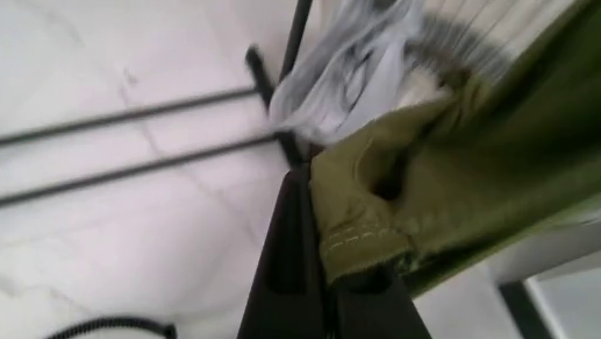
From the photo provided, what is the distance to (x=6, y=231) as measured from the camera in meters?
0.710

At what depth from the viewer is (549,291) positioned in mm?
765

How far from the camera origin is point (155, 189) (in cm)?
81.1

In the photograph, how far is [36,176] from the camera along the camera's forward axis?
767 mm

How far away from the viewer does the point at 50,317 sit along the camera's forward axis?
26.17 inches

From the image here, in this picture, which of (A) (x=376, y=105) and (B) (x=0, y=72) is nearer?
(A) (x=376, y=105)

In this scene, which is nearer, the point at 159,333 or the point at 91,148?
the point at 159,333

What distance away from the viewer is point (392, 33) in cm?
45.1

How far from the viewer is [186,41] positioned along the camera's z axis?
1002mm

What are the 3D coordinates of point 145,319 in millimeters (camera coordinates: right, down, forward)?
(-294, 286, 689)

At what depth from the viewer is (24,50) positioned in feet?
2.925

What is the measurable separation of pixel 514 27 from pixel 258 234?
0.623 meters

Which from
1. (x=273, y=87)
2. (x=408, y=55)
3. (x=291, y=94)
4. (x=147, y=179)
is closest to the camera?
(x=408, y=55)

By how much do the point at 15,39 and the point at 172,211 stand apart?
605 millimetres

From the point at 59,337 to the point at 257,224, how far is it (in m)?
0.431

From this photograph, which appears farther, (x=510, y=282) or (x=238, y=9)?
(x=238, y=9)

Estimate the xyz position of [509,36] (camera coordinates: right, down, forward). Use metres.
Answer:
(0.378, -0.239, 0.708)

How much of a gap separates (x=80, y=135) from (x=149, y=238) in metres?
0.291

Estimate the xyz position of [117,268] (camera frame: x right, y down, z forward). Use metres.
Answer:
(-0.366, 0.198, 0.726)

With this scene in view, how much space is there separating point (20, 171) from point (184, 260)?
401 mm

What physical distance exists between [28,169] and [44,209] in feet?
0.330

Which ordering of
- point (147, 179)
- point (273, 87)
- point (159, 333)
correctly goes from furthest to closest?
point (273, 87), point (147, 179), point (159, 333)

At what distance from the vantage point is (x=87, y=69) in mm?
904
